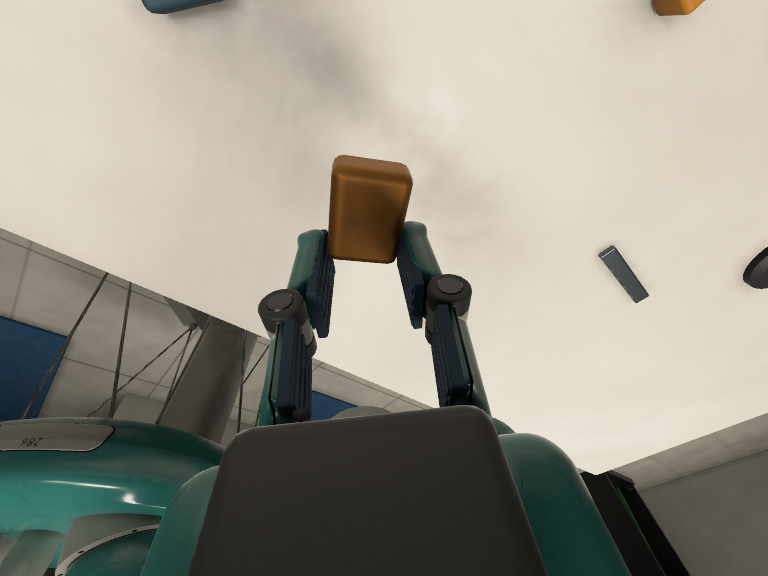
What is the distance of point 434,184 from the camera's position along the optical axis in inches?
11.07

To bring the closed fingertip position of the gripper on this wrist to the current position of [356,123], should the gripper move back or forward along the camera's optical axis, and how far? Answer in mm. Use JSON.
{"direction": "forward", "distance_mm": 107}

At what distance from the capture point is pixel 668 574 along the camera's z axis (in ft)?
10.107

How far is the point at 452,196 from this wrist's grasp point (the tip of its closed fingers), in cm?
18.8

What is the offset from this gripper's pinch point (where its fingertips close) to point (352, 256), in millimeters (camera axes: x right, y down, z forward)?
(-5, -4, -8)

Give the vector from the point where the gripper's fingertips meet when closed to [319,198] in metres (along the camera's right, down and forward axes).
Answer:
(-0.050, -0.072, 0.143)

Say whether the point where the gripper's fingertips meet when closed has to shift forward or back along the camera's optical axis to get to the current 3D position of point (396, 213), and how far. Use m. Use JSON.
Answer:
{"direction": "back", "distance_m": 0.019}

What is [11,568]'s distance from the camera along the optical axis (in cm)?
40.5

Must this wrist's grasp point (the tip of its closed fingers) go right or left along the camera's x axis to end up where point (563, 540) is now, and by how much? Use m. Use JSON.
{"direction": "right", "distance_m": 0.033}

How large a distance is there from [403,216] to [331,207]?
0.028 meters

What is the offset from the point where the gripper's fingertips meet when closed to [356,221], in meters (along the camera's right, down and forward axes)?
(-0.002, -0.016, -0.018)

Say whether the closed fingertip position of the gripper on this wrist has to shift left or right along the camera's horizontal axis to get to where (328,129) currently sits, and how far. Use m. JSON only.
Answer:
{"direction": "left", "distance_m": 0.036}

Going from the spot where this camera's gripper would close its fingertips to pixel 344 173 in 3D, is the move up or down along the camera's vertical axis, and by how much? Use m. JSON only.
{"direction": "up", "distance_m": 0.030}

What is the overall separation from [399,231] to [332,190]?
0.099 ft

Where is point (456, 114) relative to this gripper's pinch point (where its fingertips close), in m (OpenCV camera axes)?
(0.066, -0.129, 0.110)

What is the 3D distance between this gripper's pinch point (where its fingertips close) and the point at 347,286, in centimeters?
21.5

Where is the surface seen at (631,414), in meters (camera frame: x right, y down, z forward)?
(0.521, 0.266, 0.647)

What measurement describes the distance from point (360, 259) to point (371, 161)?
39 mm

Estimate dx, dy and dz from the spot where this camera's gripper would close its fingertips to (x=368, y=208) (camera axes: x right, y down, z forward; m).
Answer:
(0.002, -0.020, -0.021)

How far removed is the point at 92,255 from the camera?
0.293 metres
